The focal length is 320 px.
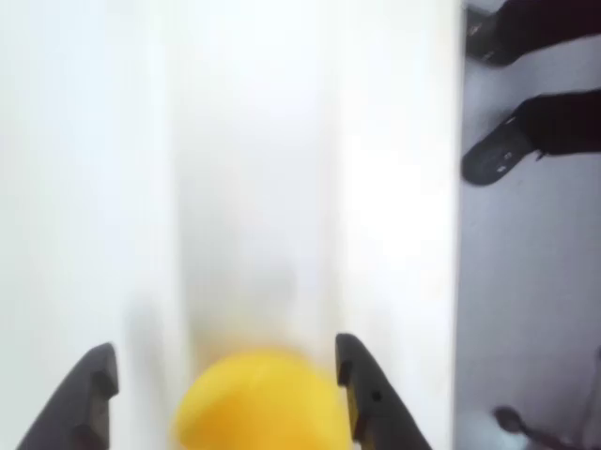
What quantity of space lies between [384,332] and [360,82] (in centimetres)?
12.2

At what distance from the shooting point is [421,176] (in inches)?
6.28

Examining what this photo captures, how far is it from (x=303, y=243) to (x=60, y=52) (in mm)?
144

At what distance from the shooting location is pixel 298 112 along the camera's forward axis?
6.21 inches

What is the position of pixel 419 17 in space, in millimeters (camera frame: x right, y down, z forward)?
(74, -116, 165)

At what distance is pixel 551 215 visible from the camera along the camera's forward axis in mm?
777

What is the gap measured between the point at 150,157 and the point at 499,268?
854 mm

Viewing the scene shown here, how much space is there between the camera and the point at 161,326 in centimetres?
14.7

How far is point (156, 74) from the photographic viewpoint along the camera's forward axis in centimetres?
15.4

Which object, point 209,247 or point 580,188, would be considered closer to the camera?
point 209,247

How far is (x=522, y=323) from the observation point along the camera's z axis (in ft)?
2.512

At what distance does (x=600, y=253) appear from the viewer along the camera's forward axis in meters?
0.778

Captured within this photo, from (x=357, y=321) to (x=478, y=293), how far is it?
2.477 ft

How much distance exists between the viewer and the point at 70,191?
147mm

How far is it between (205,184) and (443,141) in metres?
0.118

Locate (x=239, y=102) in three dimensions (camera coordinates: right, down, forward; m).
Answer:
(-0.016, -0.069, 0.156)

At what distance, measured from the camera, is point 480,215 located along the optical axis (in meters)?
0.768

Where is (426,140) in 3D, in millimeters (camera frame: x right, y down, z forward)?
(75, -52, 161)

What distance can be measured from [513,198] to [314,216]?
83.1 cm

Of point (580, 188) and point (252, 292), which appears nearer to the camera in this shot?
point (252, 292)
